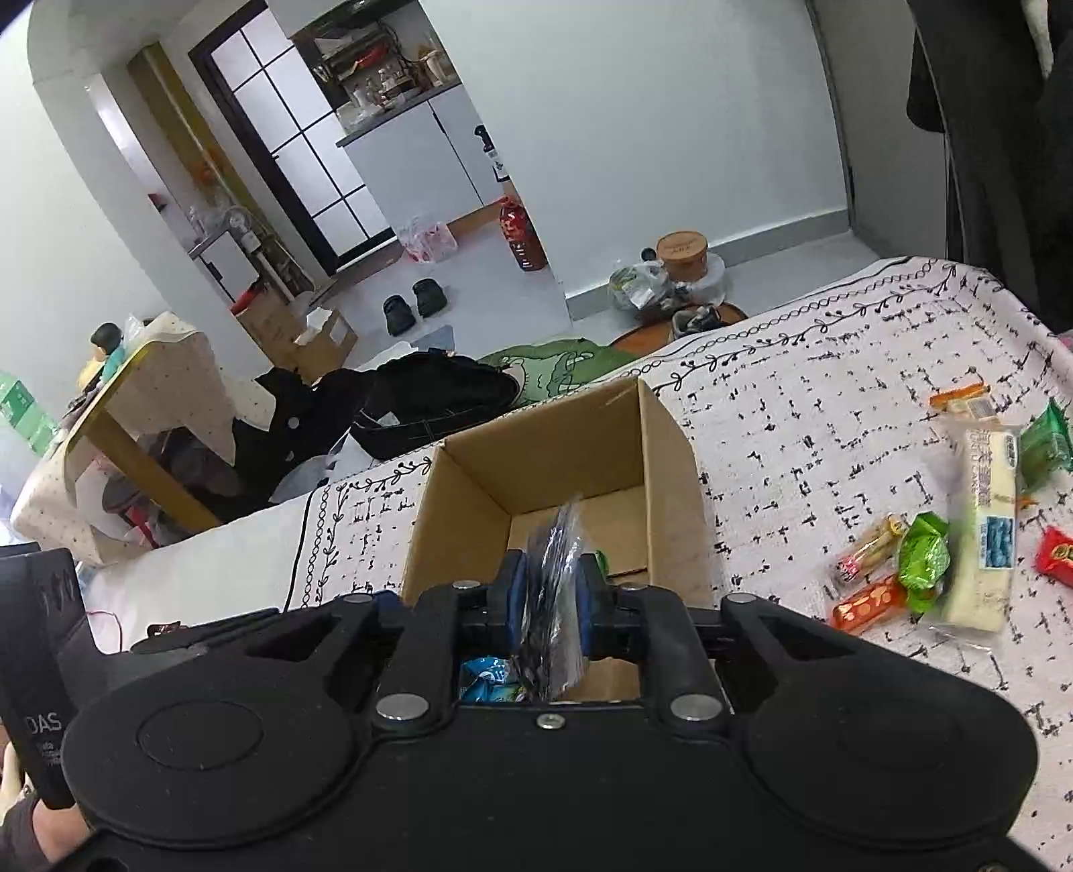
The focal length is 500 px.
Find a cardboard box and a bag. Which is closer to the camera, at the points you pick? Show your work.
Cardboard box: pixel (609, 446), depth ≈ 33.2 cm
Bag: pixel (422, 398), depth ≈ 111.0 cm
Compare the depths: 33.2 < 111.0
Closer: cardboard box
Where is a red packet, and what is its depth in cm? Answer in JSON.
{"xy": [873, 604], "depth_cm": 21.9}
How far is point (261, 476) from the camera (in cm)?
127.4
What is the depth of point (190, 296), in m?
1.340
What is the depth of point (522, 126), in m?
1.068
